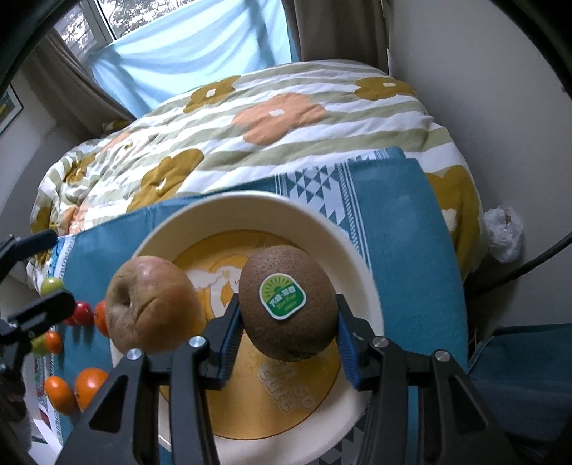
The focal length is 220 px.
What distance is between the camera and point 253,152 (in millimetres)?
541

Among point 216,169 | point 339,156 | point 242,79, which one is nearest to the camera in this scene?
point 339,156

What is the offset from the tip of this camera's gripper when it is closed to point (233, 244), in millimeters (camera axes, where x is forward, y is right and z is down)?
(43, -44, -36)

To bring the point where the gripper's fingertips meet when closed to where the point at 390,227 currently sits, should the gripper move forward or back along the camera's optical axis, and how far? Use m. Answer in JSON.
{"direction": "forward", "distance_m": 0.026}

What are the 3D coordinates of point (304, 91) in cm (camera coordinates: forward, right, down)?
(62.5, 6.0, -52.6)

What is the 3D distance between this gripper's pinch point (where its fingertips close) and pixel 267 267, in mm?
35

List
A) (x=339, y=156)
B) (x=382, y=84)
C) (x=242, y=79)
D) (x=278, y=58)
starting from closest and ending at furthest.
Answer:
(x=339, y=156)
(x=382, y=84)
(x=242, y=79)
(x=278, y=58)

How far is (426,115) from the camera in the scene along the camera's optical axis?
17.58 inches

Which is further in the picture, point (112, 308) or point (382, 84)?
point (382, 84)

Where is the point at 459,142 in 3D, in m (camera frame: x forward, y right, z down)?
(0.550, 0.629, -0.369)

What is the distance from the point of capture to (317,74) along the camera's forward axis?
2.218ft

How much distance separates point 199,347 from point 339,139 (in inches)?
21.16

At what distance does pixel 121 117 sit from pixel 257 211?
1.695 meters

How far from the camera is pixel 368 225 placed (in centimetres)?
16.2

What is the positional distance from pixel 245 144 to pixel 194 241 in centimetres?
46.2

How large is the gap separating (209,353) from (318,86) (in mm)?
837

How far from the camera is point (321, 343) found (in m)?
0.095

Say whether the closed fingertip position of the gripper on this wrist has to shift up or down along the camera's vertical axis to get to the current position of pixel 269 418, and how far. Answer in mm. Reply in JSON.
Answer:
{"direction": "down", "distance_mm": 76}

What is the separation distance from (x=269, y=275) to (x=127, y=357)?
7.5 cm

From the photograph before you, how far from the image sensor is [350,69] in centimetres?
68.7

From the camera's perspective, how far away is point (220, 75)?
101.9cm

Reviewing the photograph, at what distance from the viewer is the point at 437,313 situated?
117mm

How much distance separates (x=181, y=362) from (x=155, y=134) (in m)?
1.008

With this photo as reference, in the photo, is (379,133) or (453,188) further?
(379,133)

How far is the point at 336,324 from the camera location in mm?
98

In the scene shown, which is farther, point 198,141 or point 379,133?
point 198,141

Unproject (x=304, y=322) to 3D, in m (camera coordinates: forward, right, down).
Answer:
(0.092, 0.008, 0.034)
